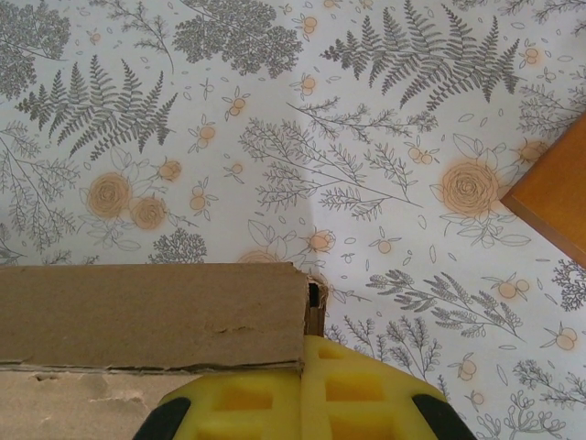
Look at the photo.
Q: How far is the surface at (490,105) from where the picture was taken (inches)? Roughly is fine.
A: ~11 in
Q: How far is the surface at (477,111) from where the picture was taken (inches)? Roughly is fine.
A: ~11 in
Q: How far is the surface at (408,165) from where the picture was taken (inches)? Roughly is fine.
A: ~11 in
